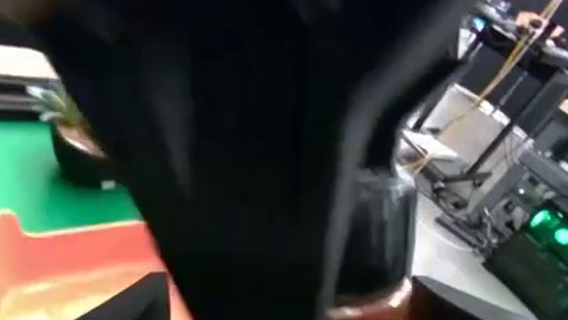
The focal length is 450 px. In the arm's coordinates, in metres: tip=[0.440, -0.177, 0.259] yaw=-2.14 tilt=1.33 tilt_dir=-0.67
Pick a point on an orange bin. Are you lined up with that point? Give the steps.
Orange bin: at (53, 273)
Spot straight below the gripper: (295, 291)
Offset right in the picture ≈ -0.097 m
Offset up in the picture ≈ 0.197 m
Picture right, in the arm's axes = (cos(yaw), sin(yaw)) = (cos(-2.14), sin(-2.14)) = (-0.539, -0.842)
Picture up, in the arm's axes = (-sin(yaw), cos(yaw)) = (0.842, -0.539)
Move = offset right × picture right + offset up × picture up = -0.097 × (-0.539, -0.842) + 0.197 × (0.842, -0.539) = (0.218, -0.025) m
Goal = tip + move = (0.440, -0.177) + (0.218, -0.025) = (0.658, -0.202) m
Distance to move = √(0.218² + (-0.025)²) = 0.219 m
Lined up (within 0.02 m)? 0.219 ≥ 0.02, so no
